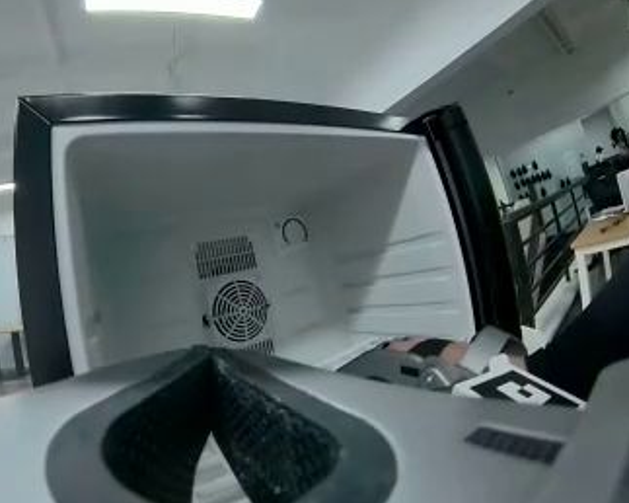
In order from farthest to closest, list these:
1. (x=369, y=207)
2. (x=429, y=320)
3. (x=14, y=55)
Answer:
(x=14, y=55) → (x=369, y=207) → (x=429, y=320)

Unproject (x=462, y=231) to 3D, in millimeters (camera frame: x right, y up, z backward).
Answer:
(167, 20, -341)

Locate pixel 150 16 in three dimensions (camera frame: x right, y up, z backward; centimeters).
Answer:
(-133.0, 217.4, -186.9)

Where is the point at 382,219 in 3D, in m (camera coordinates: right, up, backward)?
(0.089, 0.040, -0.399)

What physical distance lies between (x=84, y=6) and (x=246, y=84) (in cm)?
273.0

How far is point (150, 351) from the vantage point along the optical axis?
0.972ft

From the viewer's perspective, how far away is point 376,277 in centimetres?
42.6

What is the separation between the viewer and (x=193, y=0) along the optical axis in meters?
1.305

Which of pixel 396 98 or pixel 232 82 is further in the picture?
pixel 232 82

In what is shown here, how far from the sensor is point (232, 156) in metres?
0.212

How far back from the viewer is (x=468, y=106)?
377.4cm

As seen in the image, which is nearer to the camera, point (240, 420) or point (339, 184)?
point (240, 420)

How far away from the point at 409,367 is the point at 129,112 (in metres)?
0.253

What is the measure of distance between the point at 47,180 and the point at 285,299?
35.1cm

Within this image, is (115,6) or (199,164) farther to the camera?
(115,6)

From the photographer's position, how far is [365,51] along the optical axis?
8.187 feet

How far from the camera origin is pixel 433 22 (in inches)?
76.67

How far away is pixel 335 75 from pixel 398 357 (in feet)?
10.616

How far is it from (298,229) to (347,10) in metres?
3.023

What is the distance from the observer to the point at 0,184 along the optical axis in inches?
107.30

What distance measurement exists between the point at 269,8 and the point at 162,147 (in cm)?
321.3

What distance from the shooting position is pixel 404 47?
2.212m

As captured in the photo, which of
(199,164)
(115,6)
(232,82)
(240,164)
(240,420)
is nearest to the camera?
(240,420)
